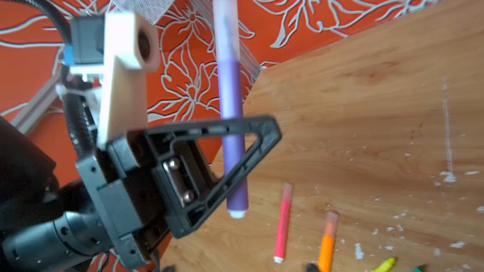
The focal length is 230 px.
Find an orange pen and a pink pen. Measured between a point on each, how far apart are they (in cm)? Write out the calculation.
Orange pen: pixel (333, 218), depth ~ 34.8 cm
Pink pen: pixel (281, 243), depth ~ 38.2 cm
Gap across the image ~ 8.9 cm
Depth gap = 38.2 - 34.8 = 3.4 cm
Straight-line distance = sqrt(gap across the image**2 + depth gap**2) = sqrt(8.9**2 + 3.4**2) = 9.5 cm
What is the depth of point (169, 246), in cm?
61.7
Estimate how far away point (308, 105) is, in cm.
55.3
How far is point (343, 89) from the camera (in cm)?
50.2
